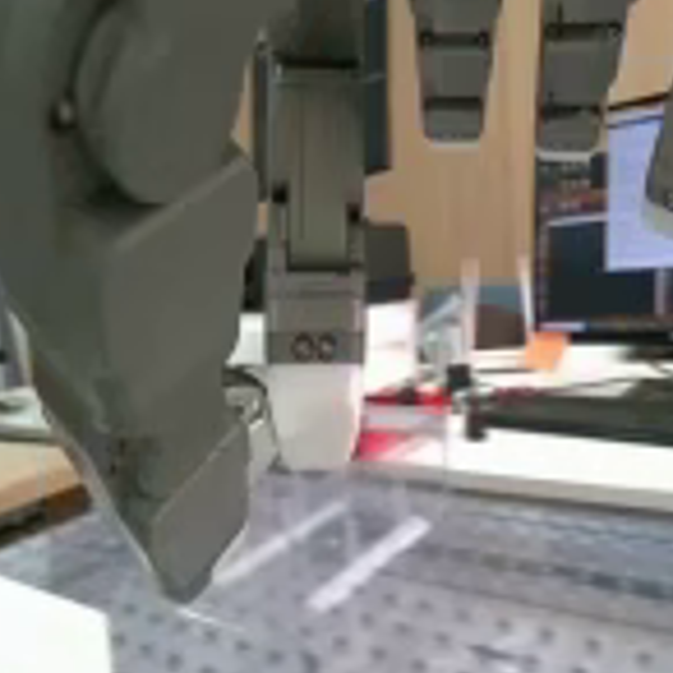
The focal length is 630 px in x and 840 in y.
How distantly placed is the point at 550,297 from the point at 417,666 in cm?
91.4

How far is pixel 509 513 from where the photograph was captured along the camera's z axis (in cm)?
46.5

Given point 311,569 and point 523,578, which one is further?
point 311,569

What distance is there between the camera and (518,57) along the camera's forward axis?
2.883 metres

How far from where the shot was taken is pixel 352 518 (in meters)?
0.478

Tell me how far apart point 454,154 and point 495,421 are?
2279 mm

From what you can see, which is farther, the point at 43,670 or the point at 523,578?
the point at 523,578

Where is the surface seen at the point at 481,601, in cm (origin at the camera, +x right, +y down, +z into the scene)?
(8.4, 11.6, 35.6)

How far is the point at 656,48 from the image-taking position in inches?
98.65

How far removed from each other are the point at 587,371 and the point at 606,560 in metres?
0.937

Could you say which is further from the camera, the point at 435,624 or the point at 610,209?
the point at 610,209

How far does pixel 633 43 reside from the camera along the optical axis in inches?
100.98

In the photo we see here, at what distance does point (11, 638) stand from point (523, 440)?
75.1 centimetres

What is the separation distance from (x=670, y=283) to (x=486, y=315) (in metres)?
1.476

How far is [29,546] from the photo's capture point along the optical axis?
52.8cm

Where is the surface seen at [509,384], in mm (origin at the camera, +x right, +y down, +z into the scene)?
(363, 77, 1295)

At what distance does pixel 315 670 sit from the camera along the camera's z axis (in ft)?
1.043

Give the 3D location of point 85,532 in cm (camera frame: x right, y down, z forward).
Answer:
(-20.6, 12.2, 54.6)

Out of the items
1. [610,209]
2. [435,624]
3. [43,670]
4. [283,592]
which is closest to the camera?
[43,670]

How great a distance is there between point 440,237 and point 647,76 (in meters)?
1.104

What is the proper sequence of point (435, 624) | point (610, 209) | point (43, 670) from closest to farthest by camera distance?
point (43, 670) → point (435, 624) → point (610, 209)

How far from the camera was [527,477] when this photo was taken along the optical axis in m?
0.759

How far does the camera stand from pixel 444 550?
1.386ft
